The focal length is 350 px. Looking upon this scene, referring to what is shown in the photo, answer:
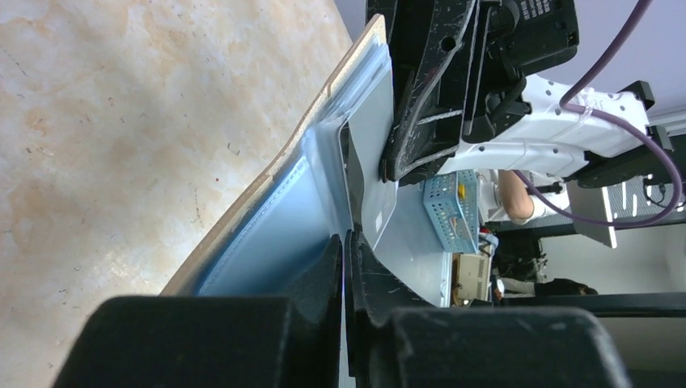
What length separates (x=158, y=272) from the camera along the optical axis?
0.251 meters

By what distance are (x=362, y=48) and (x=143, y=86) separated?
208 millimetres

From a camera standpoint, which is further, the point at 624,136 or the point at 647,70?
the point at 647,70

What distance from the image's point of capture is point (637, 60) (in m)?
0.601

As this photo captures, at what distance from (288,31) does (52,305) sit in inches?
19.00

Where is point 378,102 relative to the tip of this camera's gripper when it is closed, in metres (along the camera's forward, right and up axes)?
(0.007, 0.013, 0.060)

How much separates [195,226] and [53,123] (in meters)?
0.116

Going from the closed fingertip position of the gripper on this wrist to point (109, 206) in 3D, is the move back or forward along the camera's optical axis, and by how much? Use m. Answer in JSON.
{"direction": "forward", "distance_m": 0.080}

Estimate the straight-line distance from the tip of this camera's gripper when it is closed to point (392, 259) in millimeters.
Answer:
36

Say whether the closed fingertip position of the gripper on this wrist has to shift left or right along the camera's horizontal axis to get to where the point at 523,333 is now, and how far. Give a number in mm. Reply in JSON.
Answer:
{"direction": "right", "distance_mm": 17}

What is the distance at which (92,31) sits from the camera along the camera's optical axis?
0.782 feet

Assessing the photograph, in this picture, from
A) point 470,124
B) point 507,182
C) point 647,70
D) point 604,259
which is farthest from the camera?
point 604,259

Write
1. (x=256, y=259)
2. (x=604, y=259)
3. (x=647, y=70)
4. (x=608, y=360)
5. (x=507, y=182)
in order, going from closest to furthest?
(x=608, y=360)
(x=256, y=259)
(x=647, y=70)
(x=507, y=182)
(x=604, y=259)

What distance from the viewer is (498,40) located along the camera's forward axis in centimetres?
26.7

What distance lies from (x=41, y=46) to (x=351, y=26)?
0.533 metres

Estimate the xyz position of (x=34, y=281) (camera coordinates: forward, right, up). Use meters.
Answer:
(0.189, -0.172, -0.048)

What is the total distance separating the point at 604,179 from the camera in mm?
448

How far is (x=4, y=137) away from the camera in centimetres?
18.9

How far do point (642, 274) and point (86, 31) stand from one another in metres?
5.396

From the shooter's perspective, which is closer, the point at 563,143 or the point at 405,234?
the point at 563,143

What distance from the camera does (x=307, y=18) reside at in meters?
0.508

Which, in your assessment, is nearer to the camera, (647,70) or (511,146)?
(511,146)

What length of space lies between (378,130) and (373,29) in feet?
0.142

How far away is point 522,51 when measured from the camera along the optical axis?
0.269 m

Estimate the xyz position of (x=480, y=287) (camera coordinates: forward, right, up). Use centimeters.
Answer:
(299.4, 112.9, -80.3)

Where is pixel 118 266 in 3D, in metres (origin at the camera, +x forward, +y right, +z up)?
(0.228, -0.152, -0.048)

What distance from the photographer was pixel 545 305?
3.845m
